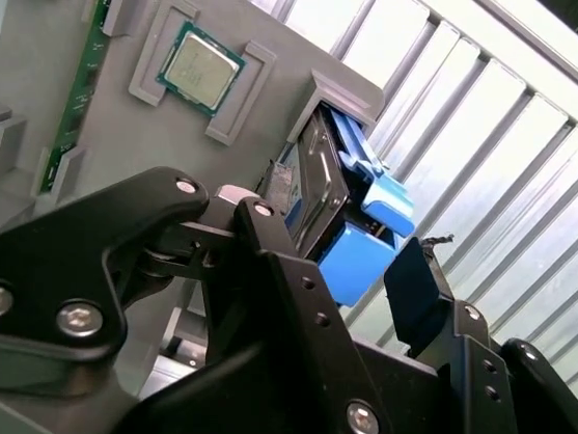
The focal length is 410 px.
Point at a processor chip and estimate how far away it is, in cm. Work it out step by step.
Position in the image: (200, 70)
Edge pixels: (181, 97), (216, 43)
Span in pixels = √((216 − 181)² + (97 − 43)²) = 64 px
True span ≈ 3.6 cm
Distance from the camera = focal length × true span ÷ span in pixels = 410 × 3.6 ÷ 64 = 23.1 cm
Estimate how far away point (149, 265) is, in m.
0.102
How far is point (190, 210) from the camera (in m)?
0.104
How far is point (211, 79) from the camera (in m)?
0.230
